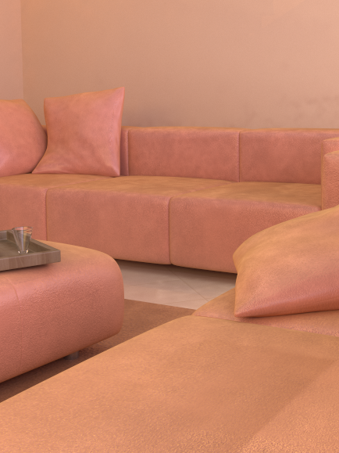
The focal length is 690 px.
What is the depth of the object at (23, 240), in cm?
205.1
